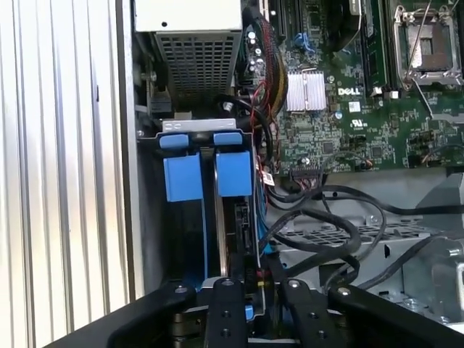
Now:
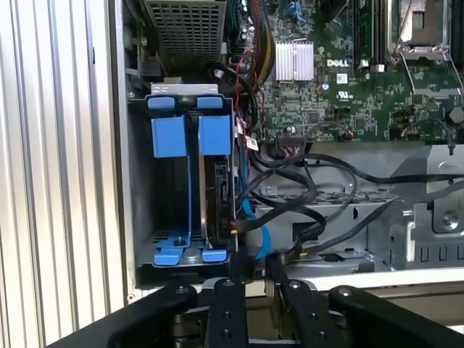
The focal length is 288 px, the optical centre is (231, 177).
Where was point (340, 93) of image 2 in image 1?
[354, 121]
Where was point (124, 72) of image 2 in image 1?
[133, 109]
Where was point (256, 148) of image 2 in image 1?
[272, 184]
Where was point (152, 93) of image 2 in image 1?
[164, 131]
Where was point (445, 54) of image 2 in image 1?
[457, 78]
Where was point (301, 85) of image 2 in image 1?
[313, 115]
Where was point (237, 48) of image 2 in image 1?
[245, 81]
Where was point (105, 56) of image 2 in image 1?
[110, 93]
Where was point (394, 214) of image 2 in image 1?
[435, 252]
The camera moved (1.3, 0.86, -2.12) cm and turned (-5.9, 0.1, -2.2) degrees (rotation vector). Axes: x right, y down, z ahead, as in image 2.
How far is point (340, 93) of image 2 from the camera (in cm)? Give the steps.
Same point in image 1: (354, 121)
Lens distortion: small
Corrected for the turn = (354, 121) rotated by (5.9, -0.1, 2.2) degrees = (359, 94)
Disparity in x = 359 − 340 = 19 px
Pixels from centre = 359 − 231 = 128 px
Depth = (focal length × move right − pixels from centre × move ahead) ÷ disparity = (288 × 1.3 − 128 × (-2.12)) ÷ 19 = (374.4 − (-271.36)) ÷ 19 = 645.76 ÷ 19 = 34.0 cm
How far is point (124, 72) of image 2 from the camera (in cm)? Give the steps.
Same point in image 1: (133, 109)
Lens distortion: small
Corrected for the turn = (133, 109) rotated by (5.9, -0.1, 2.2) degrees = (133, 73)
Disparity in x = 133 − 124 = 9 px, too small to triangulate
Estimated depth ≈ 17.5 cm
